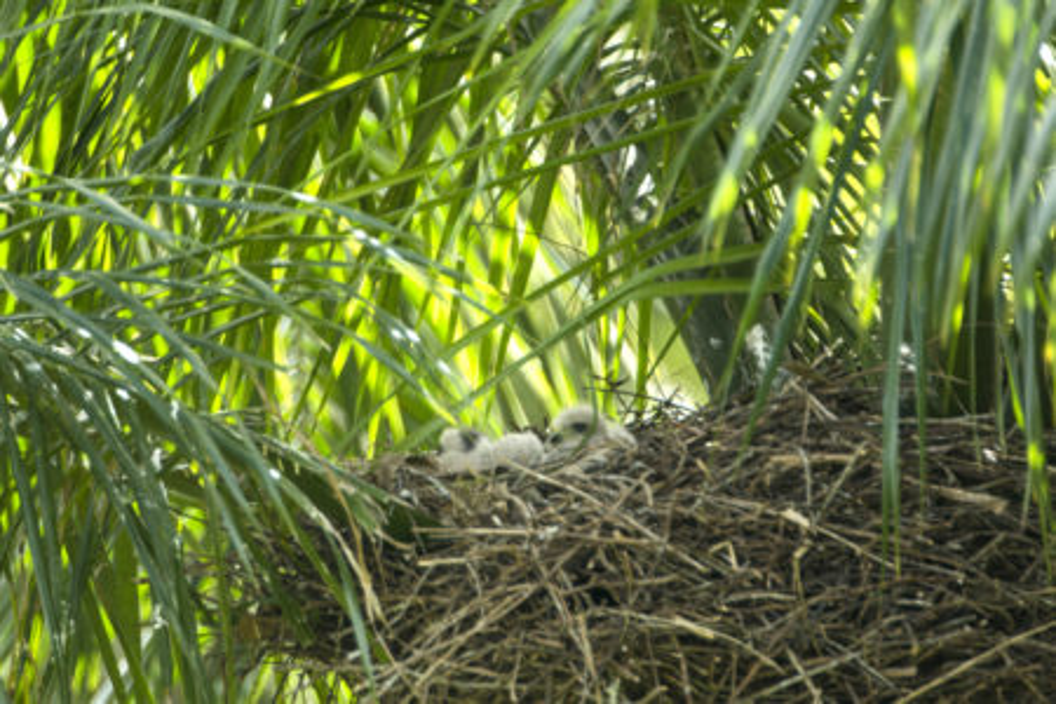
**Question:** the depth at the white downy chick @ 585,432 in meters? No need to be exact.
**Answer:** 3.0 m.

